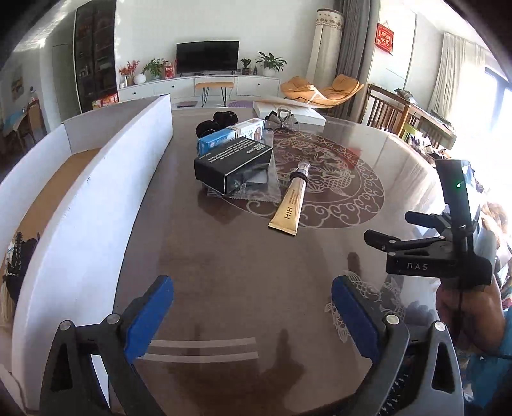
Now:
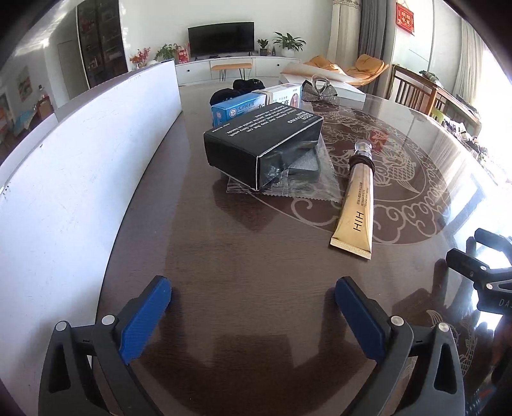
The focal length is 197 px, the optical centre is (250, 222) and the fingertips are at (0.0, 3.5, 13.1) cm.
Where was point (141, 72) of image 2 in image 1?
[147, 111]
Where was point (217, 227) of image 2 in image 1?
[199, 222]
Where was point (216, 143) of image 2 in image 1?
[201, 165]
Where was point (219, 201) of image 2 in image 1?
[201, 203]
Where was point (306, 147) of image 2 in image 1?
[260, 168]
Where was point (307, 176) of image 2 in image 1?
[258, 186]
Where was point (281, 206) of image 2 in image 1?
[240, 205]
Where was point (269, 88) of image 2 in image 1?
[239, 124]
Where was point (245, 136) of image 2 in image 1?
[219, 162]
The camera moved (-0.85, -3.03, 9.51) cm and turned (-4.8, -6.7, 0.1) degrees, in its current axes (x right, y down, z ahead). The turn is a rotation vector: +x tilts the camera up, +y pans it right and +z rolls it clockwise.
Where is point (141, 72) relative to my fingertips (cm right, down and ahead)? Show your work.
Same point in image 1: (147, 111)
Lens distortion: too large to triangulate
Estimated depth ≈ 14.2 cm
Right of the camera ≈ -11.8 cm
Down from the camera ≈ -16.2 cm
From the fingertips = (right, down, depth) − fingertips = (-11.8, -16.2, 14.2) − (0.0, 3.5, 13.1) = (-11.8, -19.7, 1.1) cm
Between the fingers? no
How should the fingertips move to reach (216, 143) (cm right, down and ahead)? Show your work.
Same point in image 1: (201, 165)
Lens distortion: small
Corrected for the turn = (201, 165) rotated by (4.8, 6.7, -0.1) degrees = (224, 148)
Disparity in x = 224 − 216 = 8 px, too small to triangulate
Estimated depth ≈ 13.9 cm
Right of the camera ≈ -2.6 cm
Down from the camera ≈ -5.9 cm
From the fingertips = (right, down, depth) − fingertips = (-2.6, -5.9, 13.9) − (0.0, 3.5, 13.1) = (-2.6, -9.4, 0.8) cm
Between the fingers? no
